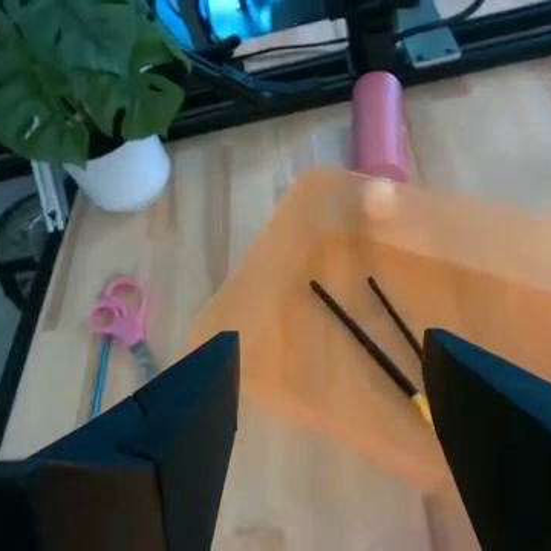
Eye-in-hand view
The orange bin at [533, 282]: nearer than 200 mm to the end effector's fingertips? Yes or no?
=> no
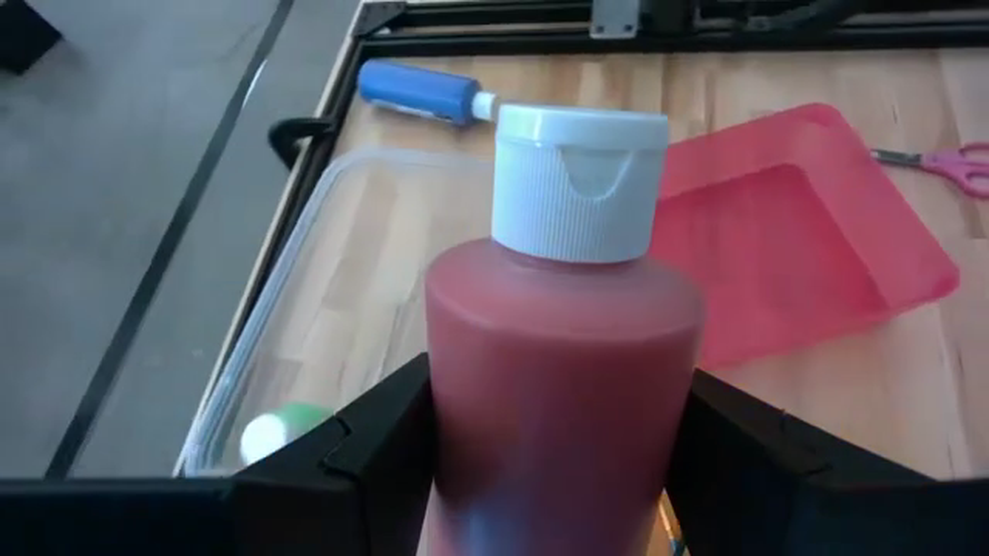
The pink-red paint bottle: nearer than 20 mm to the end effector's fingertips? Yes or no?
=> no
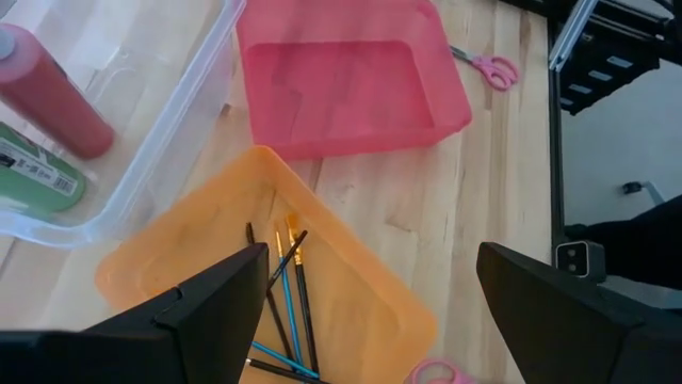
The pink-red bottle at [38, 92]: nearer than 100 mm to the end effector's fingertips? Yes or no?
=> no
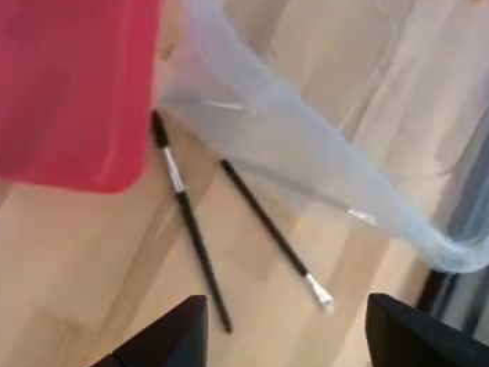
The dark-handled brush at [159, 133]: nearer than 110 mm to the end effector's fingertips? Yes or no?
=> no
